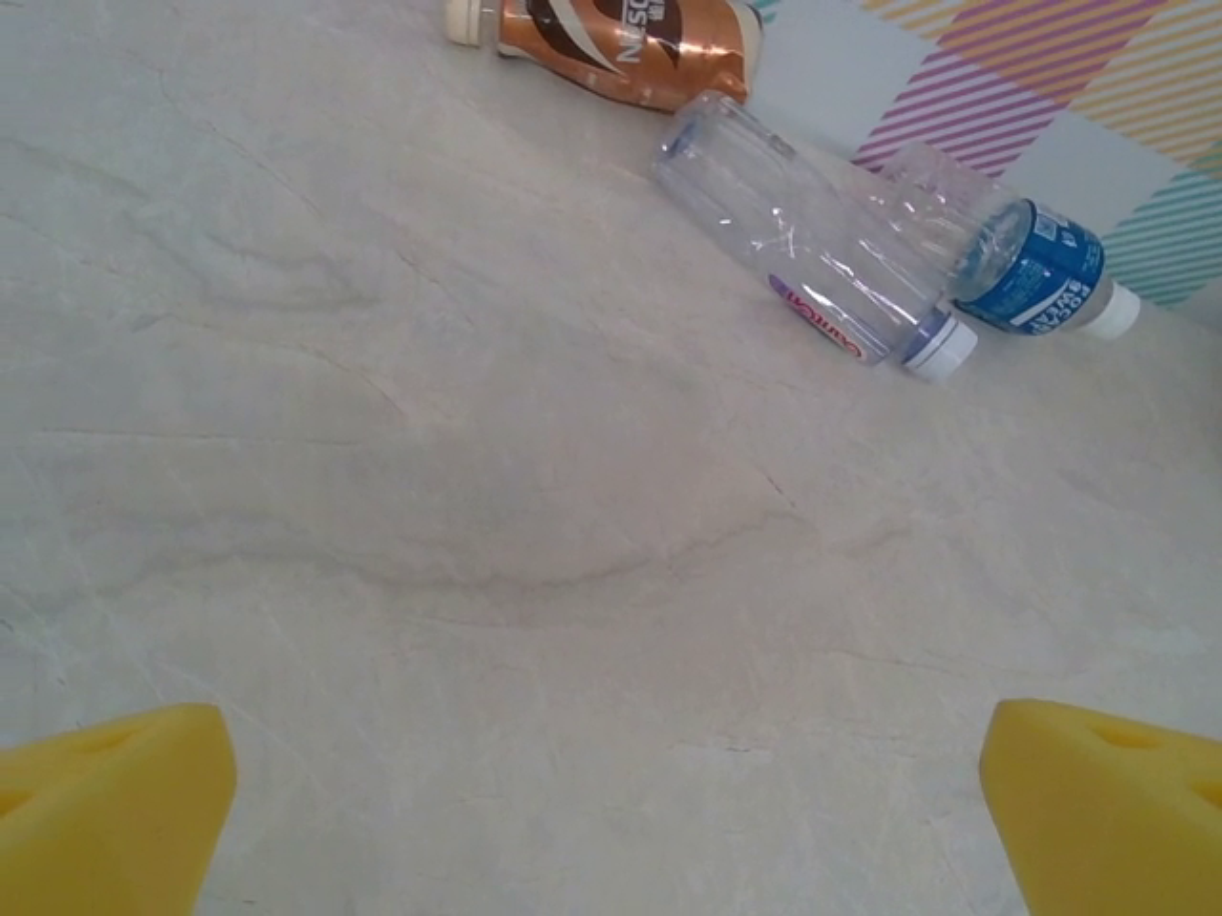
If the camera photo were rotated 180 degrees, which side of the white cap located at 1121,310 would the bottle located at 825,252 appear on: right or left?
Right.
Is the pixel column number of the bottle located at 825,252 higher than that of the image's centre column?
Yes.
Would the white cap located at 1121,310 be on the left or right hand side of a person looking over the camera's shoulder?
Right.
